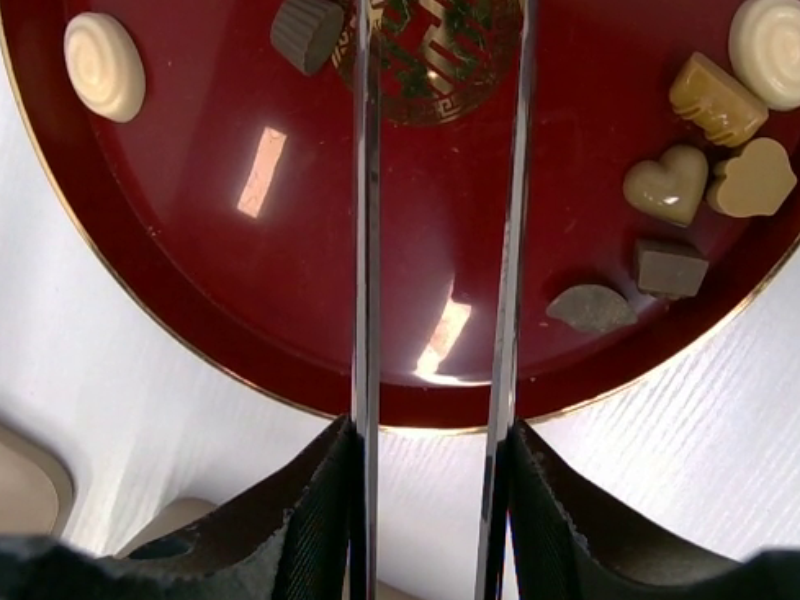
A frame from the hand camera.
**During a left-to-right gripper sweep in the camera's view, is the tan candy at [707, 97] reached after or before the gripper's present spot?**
After.

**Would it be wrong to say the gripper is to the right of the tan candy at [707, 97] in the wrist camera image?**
Yes.

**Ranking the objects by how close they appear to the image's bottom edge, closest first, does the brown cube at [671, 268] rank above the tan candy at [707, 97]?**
Yes.

